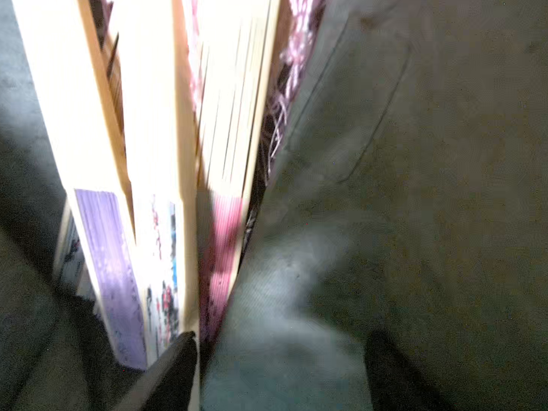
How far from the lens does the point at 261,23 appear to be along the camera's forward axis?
0.251 feet

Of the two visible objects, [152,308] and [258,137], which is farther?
[152,308]

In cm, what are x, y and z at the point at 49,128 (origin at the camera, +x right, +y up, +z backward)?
(-8.4, 2.7, -9.8)

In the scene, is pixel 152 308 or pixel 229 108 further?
pixel 152 308

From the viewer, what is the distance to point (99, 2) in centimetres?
8.4

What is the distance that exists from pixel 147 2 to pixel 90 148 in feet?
0.170

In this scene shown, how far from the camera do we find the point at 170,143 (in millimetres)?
87

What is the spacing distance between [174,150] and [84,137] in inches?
1.47

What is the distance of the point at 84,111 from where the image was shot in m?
0.092

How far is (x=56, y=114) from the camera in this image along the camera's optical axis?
95 mm

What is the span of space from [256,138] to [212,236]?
0.042 m

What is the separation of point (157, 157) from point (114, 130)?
0.021 meters

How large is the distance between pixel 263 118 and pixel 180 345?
76mm

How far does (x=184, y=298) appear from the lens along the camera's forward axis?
107mm

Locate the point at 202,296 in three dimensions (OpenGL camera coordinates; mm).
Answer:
(-32, -38, -115)

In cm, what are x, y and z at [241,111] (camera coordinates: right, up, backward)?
(-1.1, 3.0, -8.7)

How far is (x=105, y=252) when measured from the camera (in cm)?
11.3

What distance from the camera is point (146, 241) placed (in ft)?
0.340

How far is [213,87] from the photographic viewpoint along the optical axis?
0.085 metres

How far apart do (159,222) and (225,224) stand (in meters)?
0.025
